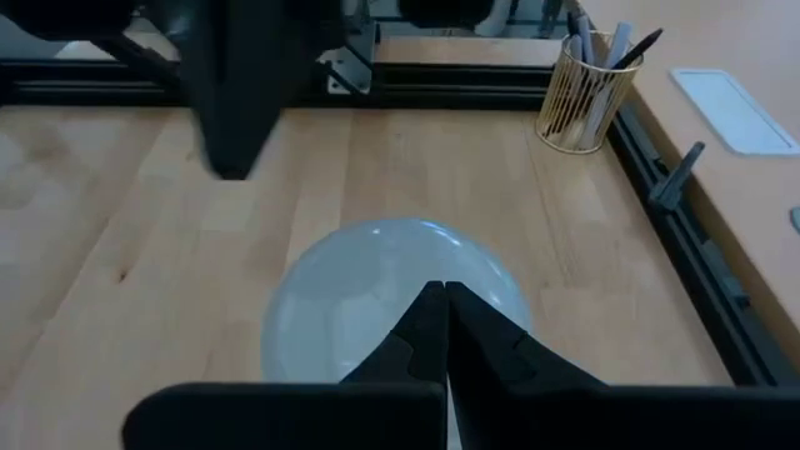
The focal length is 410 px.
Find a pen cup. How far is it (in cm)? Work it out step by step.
Location: (588, 91)
Edges: (549, 85), (617, 109)
Apparent size = sqrt((617 - 549)^2 + (109 - 85)^2) = 72 px
Physical size ≈ 7.5 cm
Distance from the camera = focal length * physical size / apparent size = 410 * 7.5 / 72 = 42.7 cm
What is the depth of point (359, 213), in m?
0.387
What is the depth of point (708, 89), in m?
0.540
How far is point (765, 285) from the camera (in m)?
0.348
